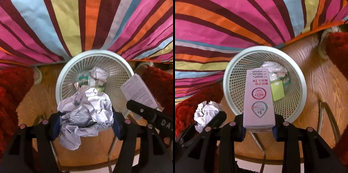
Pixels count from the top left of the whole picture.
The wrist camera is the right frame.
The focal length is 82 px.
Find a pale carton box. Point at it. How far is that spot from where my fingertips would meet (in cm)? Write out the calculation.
Where the fingertips would meet: pixel (259, 109), depth ≈ 12.9 cm
Pale carton box: pixel (259, 101), depth ≈ 8.7 cm
Ahead = object depth − fingertip depth = 8.7 − 12.9 = -4.2 cm
Right of the fingertips ≈ -0.1 cm
Down from the fingertips ≈ -2.2 cm
Distance = √(ahead² + right² + down²) = √((-4.2)² + (-0.1)² + (-2.2)²) = 4.7 cm
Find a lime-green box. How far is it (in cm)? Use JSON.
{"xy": [277, 91], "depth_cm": 34.6}
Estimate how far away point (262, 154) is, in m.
0.652
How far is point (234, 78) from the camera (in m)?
0.272
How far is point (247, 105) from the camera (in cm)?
8.5
